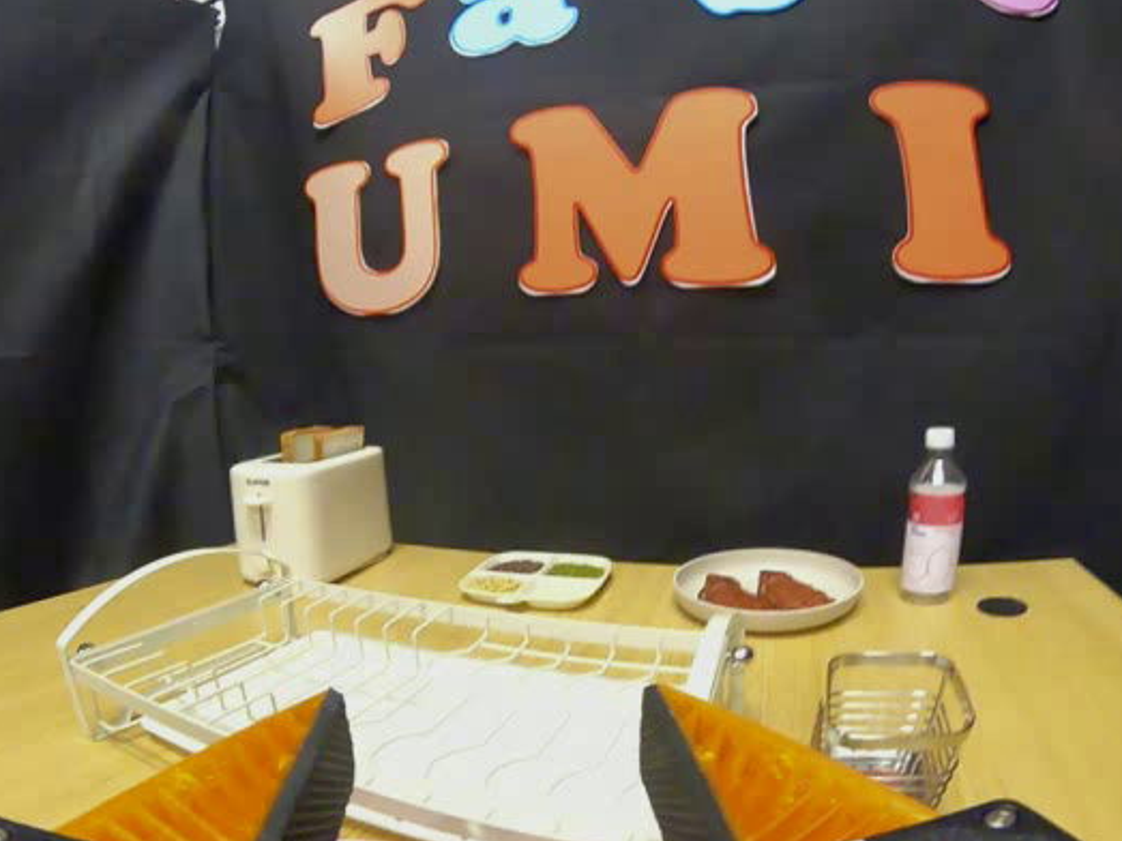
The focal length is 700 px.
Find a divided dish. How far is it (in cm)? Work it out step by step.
Position in the image: (537, 582)
Edge pixels: (460, 581), (608, 581)
Apparent span = 608 - 460 = 148 px
Real span ≈ 16.0 cm
Depth = focal length · real span / apparent span = 700 · 16.0 / 148 = 75.7 cm
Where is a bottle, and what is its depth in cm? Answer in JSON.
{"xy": [934, 518], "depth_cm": 56.9}
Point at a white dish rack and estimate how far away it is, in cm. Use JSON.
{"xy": [404, 687], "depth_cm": 48.9}
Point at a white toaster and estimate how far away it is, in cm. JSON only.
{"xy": [309, 507], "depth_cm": 73.7}
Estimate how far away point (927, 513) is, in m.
0.57
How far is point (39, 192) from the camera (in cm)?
94.2
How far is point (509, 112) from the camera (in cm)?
97.8
